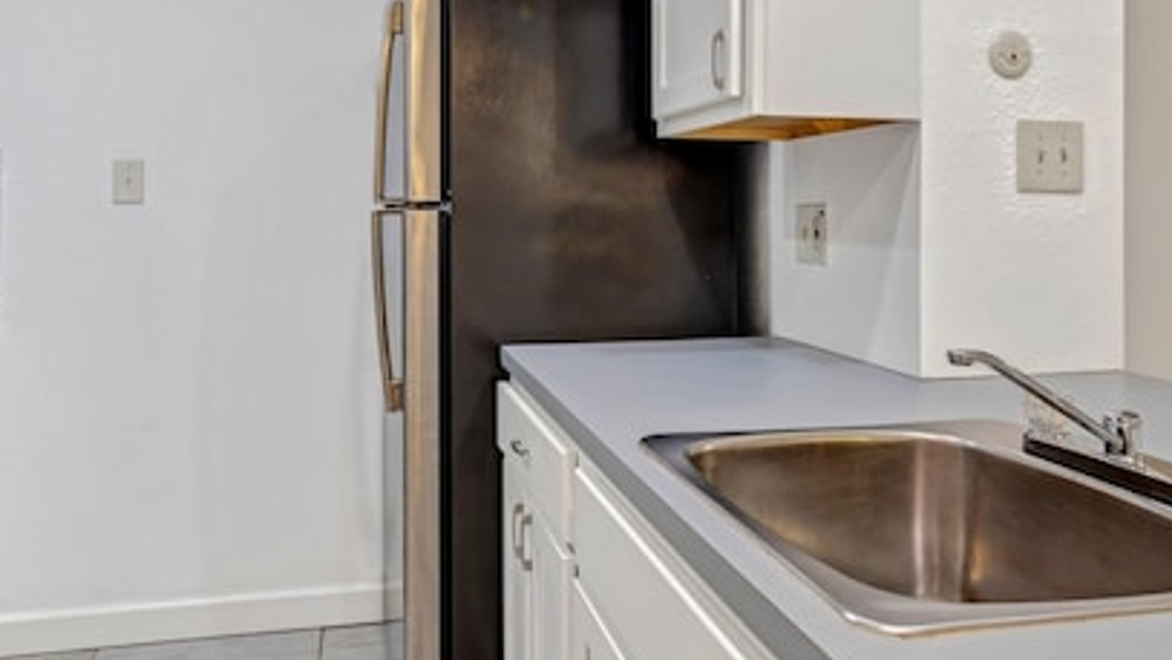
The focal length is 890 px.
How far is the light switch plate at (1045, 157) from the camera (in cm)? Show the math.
Edge pixels: (1049, 120), (1050, 195)
Actual size ≈ 12.8 cm
Size in pixels = sqrt((1050 - 1049)^2 + (195 - 120)^2) = 75 px
Depth = focal length * actual size / size in pixels = 890 * 12.8 / 75 = 151.9 cm
